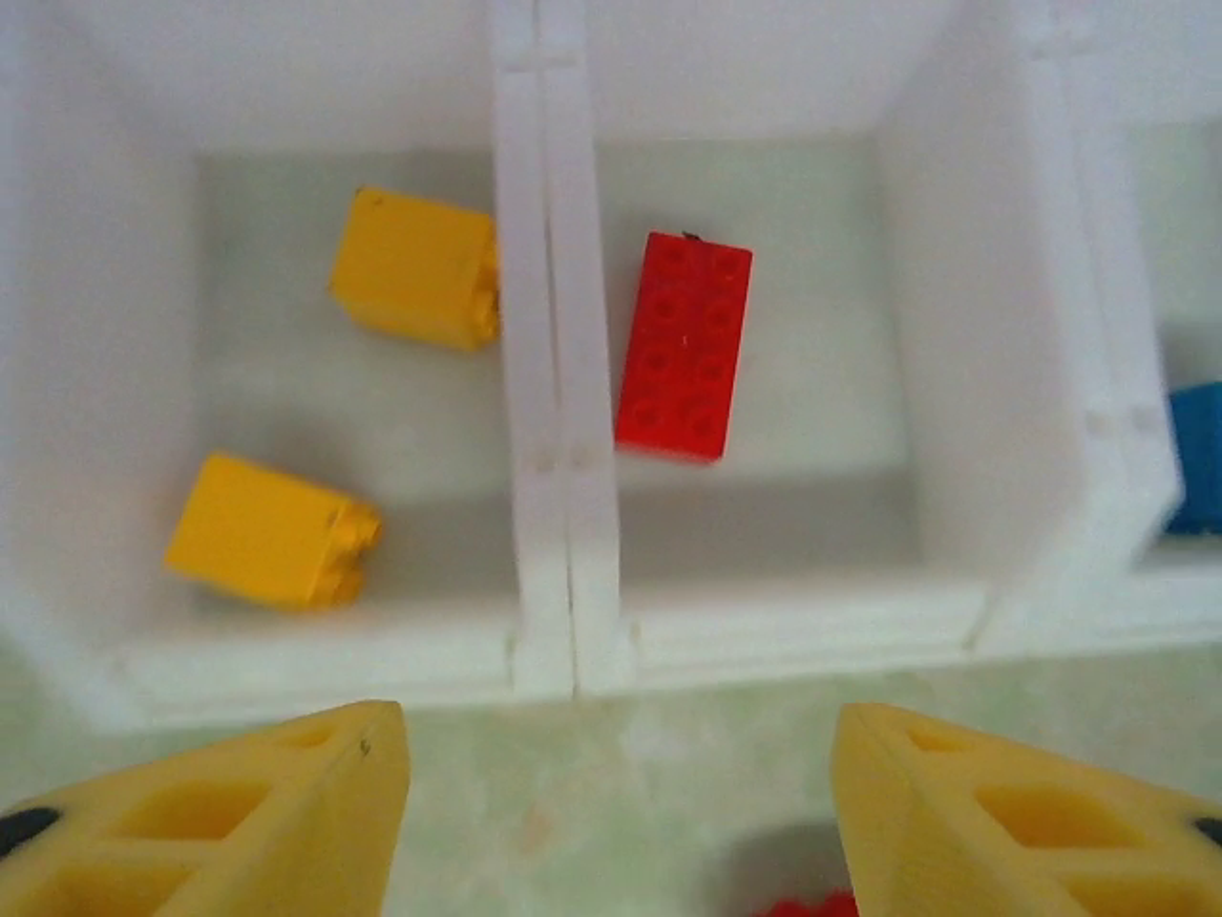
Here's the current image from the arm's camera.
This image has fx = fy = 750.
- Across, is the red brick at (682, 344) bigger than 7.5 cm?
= nope
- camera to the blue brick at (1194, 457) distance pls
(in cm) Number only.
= 21.9
